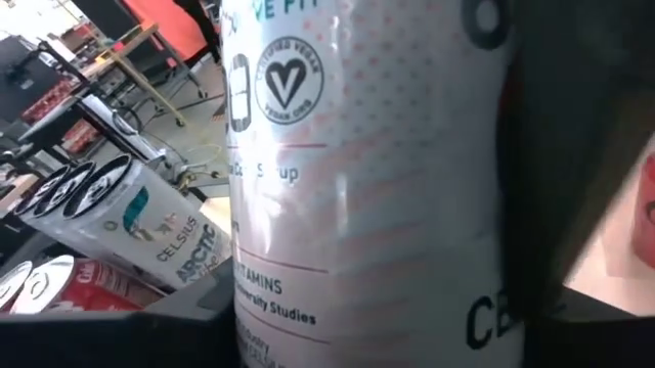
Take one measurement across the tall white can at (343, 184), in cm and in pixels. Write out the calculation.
True span ≈ 4.7 cm
Edges: (230, 189), (496, 178)
Span in pixels = sqrt((496 - 230)^2 + (189 - 178)^2) = 266 px
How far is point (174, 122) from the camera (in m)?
3.986
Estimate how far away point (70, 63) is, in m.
2.574
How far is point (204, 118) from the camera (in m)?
3.612
